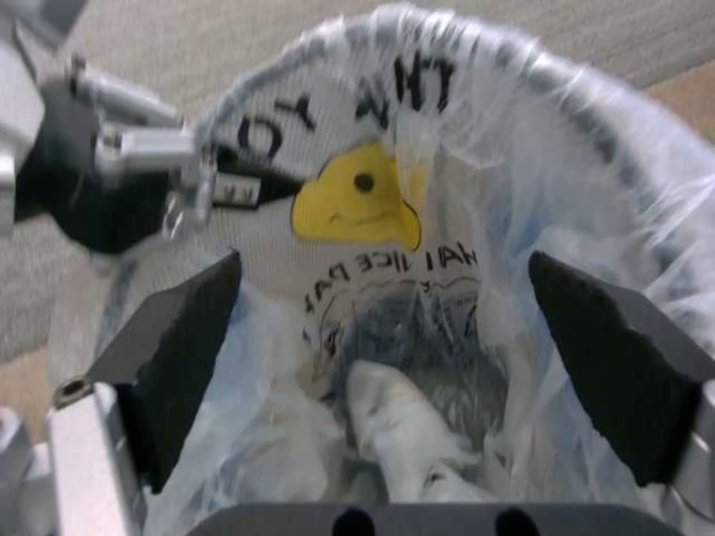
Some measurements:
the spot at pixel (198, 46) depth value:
920 mm
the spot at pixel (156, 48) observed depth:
934 mm
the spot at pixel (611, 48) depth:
781 mm
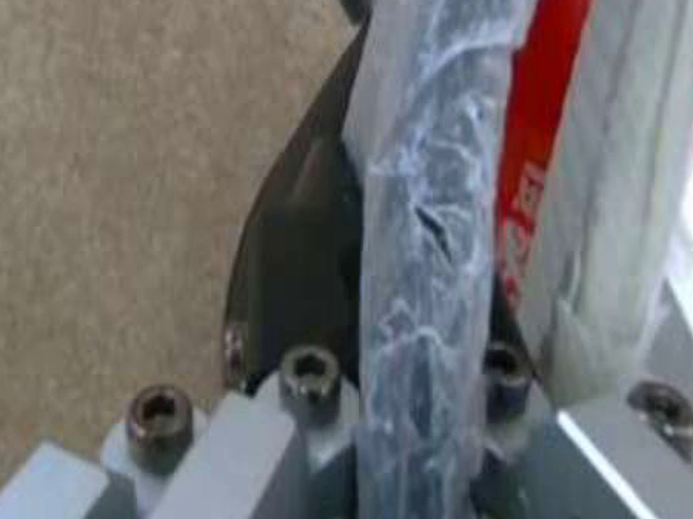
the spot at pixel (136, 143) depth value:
413 mm
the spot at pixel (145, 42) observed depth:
436 mm
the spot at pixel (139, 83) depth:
425 mm
